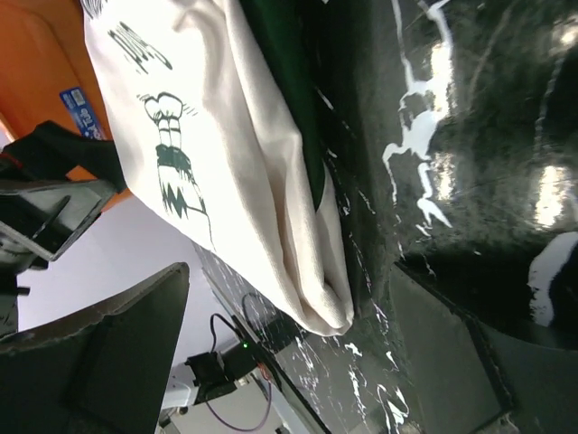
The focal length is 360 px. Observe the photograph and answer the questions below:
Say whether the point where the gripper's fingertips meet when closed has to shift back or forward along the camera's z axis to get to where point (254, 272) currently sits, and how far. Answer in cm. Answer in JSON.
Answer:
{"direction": "forward", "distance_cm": 4.3}

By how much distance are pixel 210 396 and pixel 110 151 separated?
1.691 ft

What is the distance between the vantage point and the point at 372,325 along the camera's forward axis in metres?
0.201

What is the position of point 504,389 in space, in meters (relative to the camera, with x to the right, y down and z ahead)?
(0.042, 0.033, 0.069)

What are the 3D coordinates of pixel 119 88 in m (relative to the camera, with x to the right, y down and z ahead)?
(-0.126, -0.097, 0.256)

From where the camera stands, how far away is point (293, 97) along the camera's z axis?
0.441 ft

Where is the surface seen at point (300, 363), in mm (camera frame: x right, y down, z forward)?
(9, 172, 428)

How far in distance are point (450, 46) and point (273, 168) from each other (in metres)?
0.085

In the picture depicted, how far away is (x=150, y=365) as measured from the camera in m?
0.107

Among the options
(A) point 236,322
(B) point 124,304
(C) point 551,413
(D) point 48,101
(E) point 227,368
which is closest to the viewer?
(C) point 551,413

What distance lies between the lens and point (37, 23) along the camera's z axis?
41.4 cm

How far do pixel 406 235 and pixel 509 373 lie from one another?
0.072 metres

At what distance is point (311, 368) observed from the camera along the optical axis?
395mm

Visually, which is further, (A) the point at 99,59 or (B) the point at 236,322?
(B) the point at 236,322

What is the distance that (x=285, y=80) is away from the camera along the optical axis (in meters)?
0.132

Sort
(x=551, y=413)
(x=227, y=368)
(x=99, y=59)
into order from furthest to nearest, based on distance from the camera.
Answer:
(x=227, y=368)
(x=99, y=59)
(x=551, y=413)

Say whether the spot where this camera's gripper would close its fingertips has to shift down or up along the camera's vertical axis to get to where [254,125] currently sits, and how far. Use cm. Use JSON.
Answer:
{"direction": "up", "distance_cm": 5.8}

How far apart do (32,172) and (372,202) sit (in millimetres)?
337

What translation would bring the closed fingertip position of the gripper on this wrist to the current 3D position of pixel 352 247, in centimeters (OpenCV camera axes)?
(3.2, -0.6, 2.7)

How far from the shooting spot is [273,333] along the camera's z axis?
1.614 ft

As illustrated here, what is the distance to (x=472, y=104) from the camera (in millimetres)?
88

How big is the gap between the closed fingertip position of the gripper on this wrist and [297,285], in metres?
0.037

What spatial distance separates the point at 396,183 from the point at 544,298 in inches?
2.22

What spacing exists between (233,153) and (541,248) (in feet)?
0.370

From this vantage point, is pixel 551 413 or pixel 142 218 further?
pixel 142 218

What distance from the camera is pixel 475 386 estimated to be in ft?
0.261
